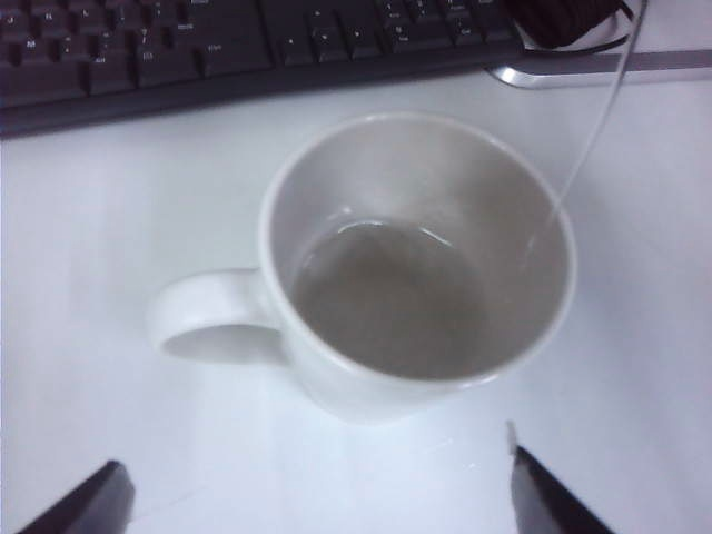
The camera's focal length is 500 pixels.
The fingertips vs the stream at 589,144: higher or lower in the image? The fingertips are lower in the image.
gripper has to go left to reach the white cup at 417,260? no
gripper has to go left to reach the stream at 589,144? no
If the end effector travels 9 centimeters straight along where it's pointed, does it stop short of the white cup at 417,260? yes
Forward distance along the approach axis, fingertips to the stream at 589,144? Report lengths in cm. Close to 24.6 centimeters.
